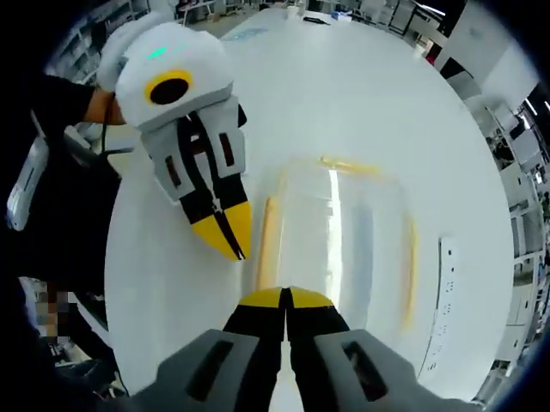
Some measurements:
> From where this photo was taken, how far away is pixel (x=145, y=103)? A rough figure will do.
0.07 metres
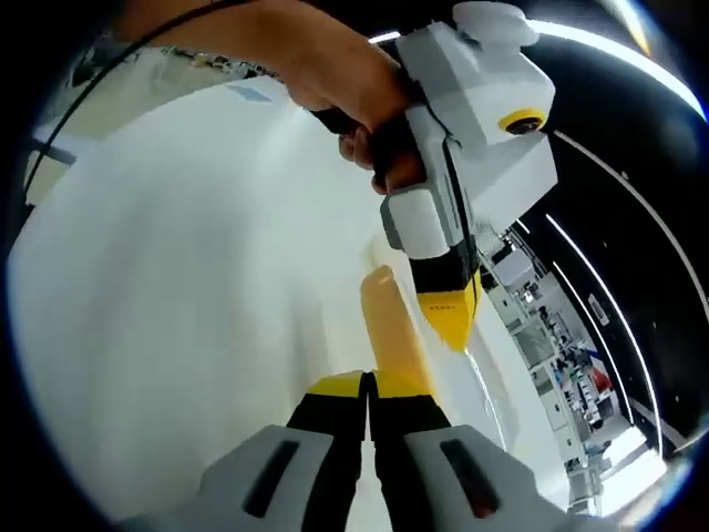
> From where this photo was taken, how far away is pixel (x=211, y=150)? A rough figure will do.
0.22 metres
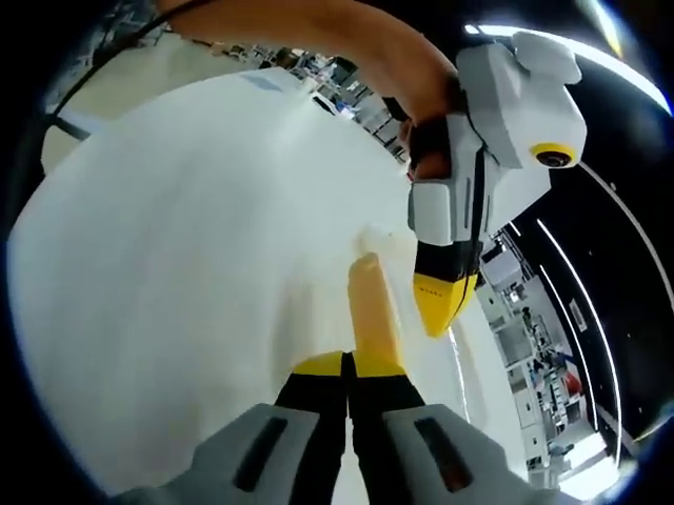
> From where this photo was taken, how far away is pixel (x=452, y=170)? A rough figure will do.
0.09 metres
